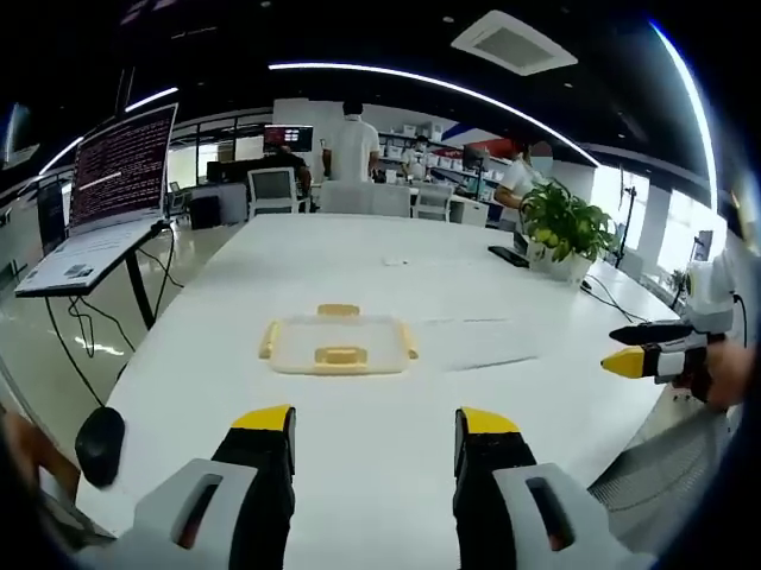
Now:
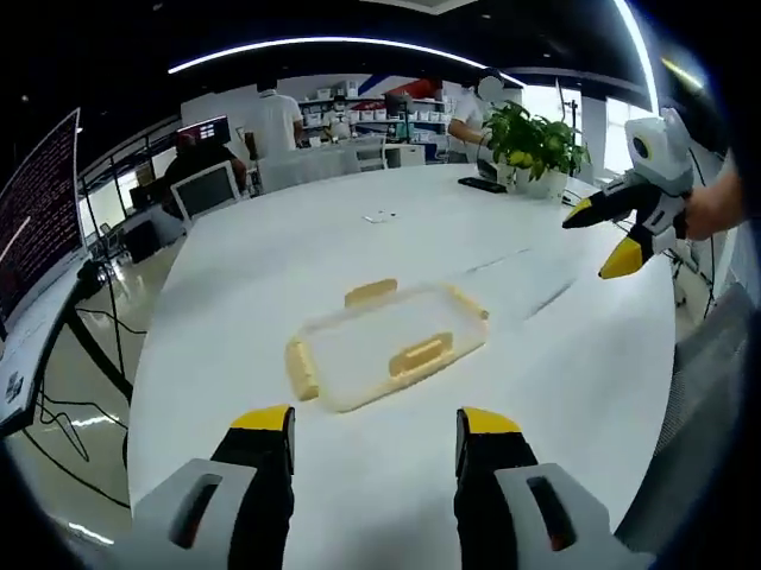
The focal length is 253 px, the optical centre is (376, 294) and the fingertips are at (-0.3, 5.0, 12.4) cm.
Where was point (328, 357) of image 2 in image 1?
[289, 339]
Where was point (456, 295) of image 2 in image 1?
[402, 333]
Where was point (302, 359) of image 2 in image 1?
[272, 332]
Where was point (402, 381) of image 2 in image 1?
[321, 369]
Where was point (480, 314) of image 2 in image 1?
[409, 352]
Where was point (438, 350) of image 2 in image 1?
[352, 358]
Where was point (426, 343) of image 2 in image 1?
[343, 349]
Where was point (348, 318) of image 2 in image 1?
[318, 323]
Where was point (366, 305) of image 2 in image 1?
[333, 319]
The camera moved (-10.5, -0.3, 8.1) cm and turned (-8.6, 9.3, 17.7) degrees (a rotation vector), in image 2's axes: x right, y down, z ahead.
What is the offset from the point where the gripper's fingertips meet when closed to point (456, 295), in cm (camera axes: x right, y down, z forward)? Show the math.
In image 1: (402, 333)
Lens distortion: small
Corrected for the turn = (402, 333) rotated by (8.6, -9.3, -17.7) degrees = (366, 292)
Parallax in x = 366 − 456 = -90 px
Pixels from centre = 366 − 376 = -10 px
Depth = (focal length × move right − pixels from centre × move ahead) ÷ parallax = (253 × (-10.5) − (-10) × 8.1) ÷ (-90) = (-2656.5 − (-81)) ÷ (-90) = -2575.5 ÷ (-90) = 28.6 cm
Right of the camera ≈ 9.4 cm
Down from the camera ≈ 0.1 cm
Offset = (right, down, depth) − fingertips = (9.4, 0.1, 28.6) − (-0.3, 5.0, 12.4) = (9.7, -4.9, 16.2) cm
If I closed now, would that point be between the fingertips? no
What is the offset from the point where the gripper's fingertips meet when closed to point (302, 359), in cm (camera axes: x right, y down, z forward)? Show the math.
In image 1: (272, 332)
Lens distortion: too large to triangulate
Depth ≈ 21.5 cm
Right of the camera ≈ -6.6 cm
Down from the camera ≈ 5.8 cm
Offset = (right, down, depth) − fingertips = (-6.6, 5.8, 21.5) − (-0.3, 5.0, 12.4) = (-6.3, 0.8, 9.1) cm
If I closed now, would that point be between the fingertips? no
